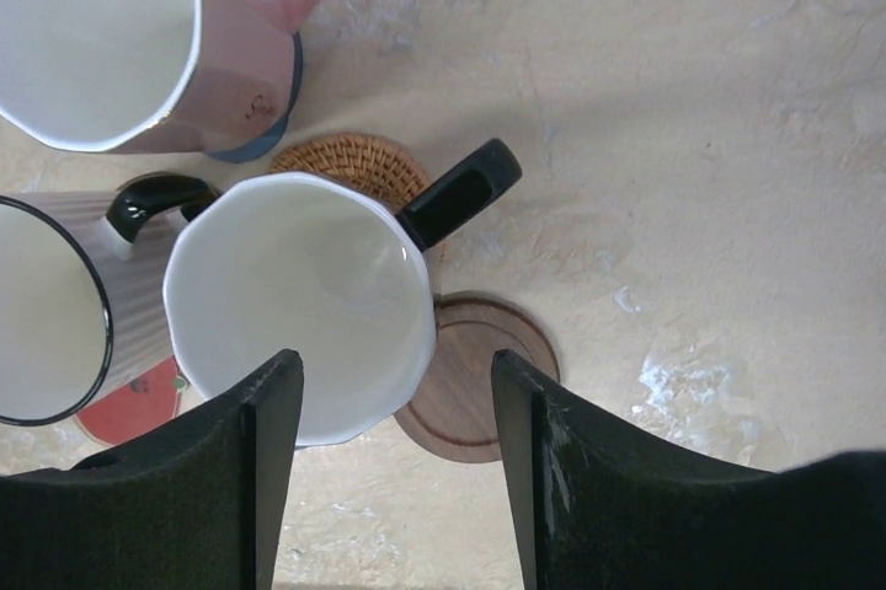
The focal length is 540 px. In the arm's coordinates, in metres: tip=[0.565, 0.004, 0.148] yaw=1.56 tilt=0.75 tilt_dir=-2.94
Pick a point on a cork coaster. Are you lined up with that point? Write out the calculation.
Cork coaster: pixel (444, 418)
Where the gripper would land if lowered vertically: (447, 292)
Gap right in the picture ~ 0.000 m
Gap up in the picture ~ -0.068 m
Picture right, in the arm's axes = (cos(yaw), sin(yaw)) = (cos(1.56), sin(1.56)) = (0.011, 1.000)
Picture up, in the arm's axes = (-sin(yaw), cos(yaw)) = (-1.000, 0.011)
Move = gap right * picture right + gap up * picture up = 0.000 * (0.011, 1.000) + (-0.068) * (-1.000, 0.011) = (0.068, -0.001) m
Goal = tip + move = (0.565, 0.004) + (0.068, -0.001) = (0.633, 0.003) m
Length of the move = sqrt(0.068**2 + (-0.001)**2) = 0.068 m
Lined up (within 0.02 m)? 0.068 >= 0.02, so no
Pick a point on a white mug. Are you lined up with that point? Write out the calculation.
White mug: pixel (32, 306)
Where the gripper would land if lowered vertically: (447, 292)
Gap right in the picture ~ -0.165 m
Gap up in the picture ~ 0.001 m
Picture right, in the arm's axes = (cos(yaw), sin(yaw)) = (cos(1.56), sin(1.56)) = (0.011, 1.000)
Picture up, in the arm's axes = (-sin(yaw), cos(yaw)) = (-1.000, 0.011)
Move = gap right * picture right + gap up * picture up = -0.165 * (0.011, 1.000) + 0.001 * (-1.000, 0.011) = (-0.003, -0.165) m
Goal = tip + move = (0.565, 0.004) + (-0.003, -0.165) = (0.562, -0.161) m
Length of the move = sqrt((-0.003)**2 + (-0.165)**2) = 0.165 m
Lined up (within 0.02 m)? 0.165 >= 0.02, so no
